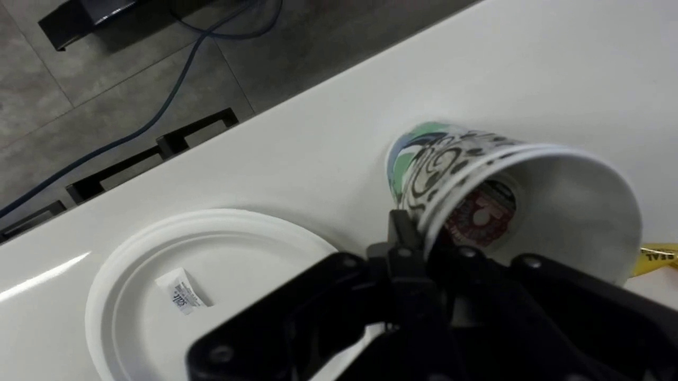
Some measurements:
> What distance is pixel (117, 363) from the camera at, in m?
about 0.307m
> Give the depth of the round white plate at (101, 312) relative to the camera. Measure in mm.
about 290mm
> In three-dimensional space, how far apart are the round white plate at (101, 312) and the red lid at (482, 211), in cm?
about 28.0cm
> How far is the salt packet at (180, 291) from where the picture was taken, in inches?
about 12.0in
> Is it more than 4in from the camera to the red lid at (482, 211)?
yes
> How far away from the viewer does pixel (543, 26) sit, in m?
about 0.248m
